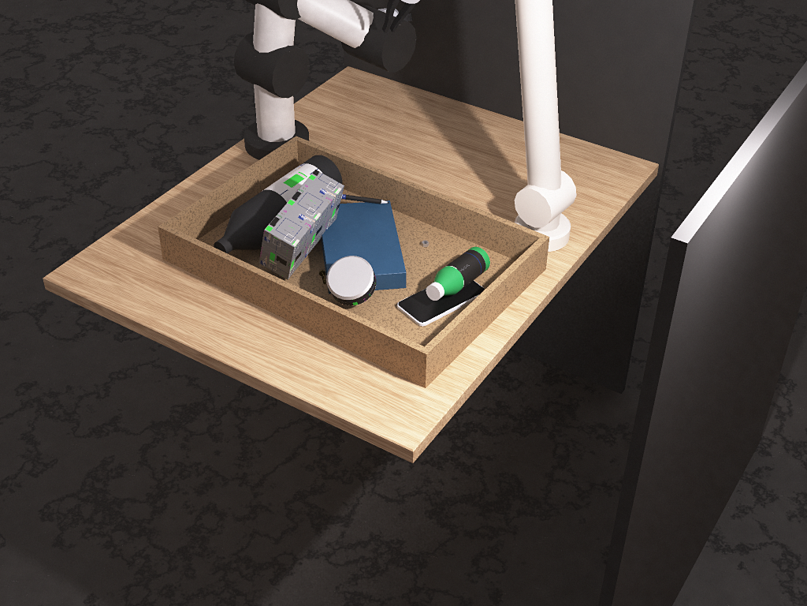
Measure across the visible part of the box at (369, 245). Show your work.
Actual size ≈ 14.3 cm
Edges: (322, 249), (398, 244)
Apparent size = √((398 - 322)² + (249 - 244)²) = 76 px
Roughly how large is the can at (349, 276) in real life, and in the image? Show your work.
Actual size ≈ 9.0 cm
Edges: (340, 258), (362, 302)
Apparent size = √((362 - 340)² + (302 - 258)²) = 49 px
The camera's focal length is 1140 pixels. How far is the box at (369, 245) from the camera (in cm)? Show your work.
Distance = focal length × actual size / apparent size = 1140 × 14.3 / 76 = 214.5 cm
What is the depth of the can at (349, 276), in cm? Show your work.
Distance = focal length × actual size / apparent size = 1140 × 9.0 / 49 = 209.4 cm
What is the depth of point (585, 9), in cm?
232.2
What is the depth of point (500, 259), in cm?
215.2
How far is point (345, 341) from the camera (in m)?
1.941
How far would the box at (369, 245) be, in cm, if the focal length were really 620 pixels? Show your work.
Distance = focal length × actual size / apparent size = 620 × 14.3 / 76 = 116.7 cm
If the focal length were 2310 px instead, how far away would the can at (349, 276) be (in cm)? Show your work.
Distance = focal length × actual size / apparent size = 2310 × 9.0 / 49 = 424.3 cm
